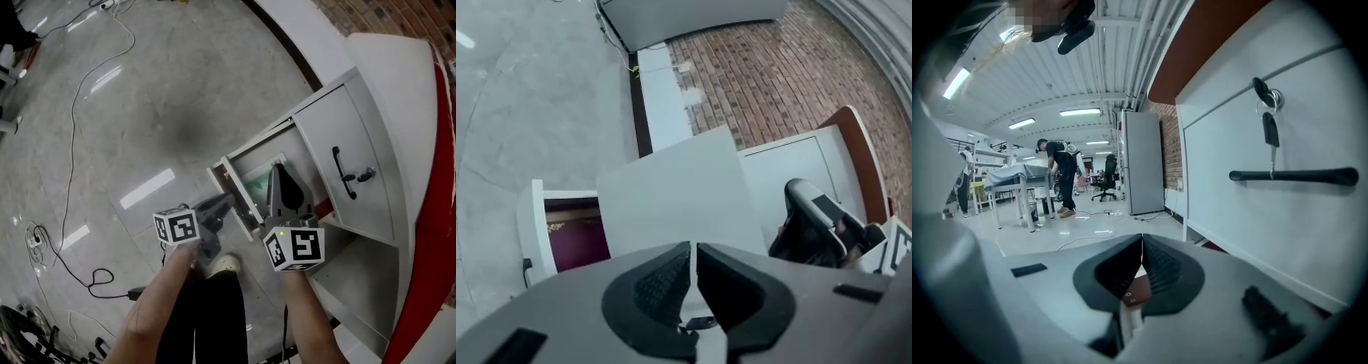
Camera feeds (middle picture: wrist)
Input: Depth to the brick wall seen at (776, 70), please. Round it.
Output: approx. 84 cm
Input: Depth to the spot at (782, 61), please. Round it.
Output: approx. 83 cm
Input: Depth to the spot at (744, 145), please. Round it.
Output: approx. 85 cm
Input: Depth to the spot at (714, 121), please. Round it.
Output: approx. 90 cm
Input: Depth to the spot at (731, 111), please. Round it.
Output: approx. 88 cm
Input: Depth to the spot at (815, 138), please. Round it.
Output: approx. 27 cm
